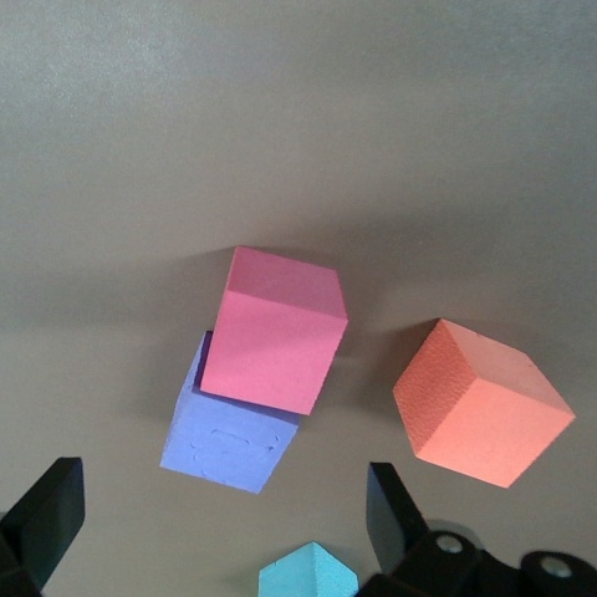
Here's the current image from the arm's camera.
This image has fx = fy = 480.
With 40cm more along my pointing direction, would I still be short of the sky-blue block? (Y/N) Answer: N
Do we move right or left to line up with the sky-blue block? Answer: right
